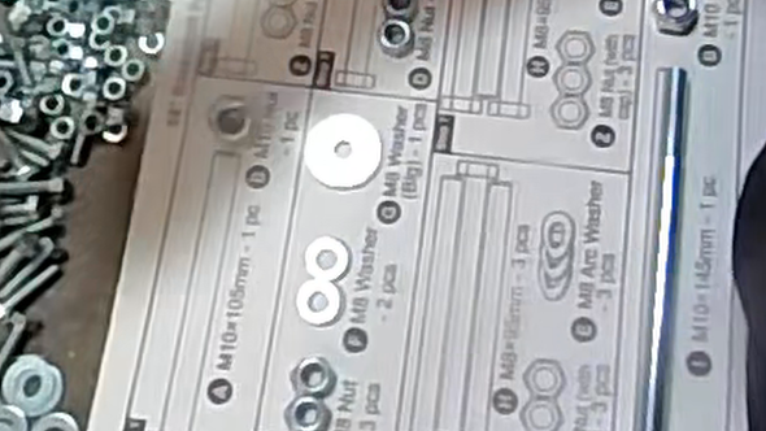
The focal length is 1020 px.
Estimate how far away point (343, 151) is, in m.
0.387
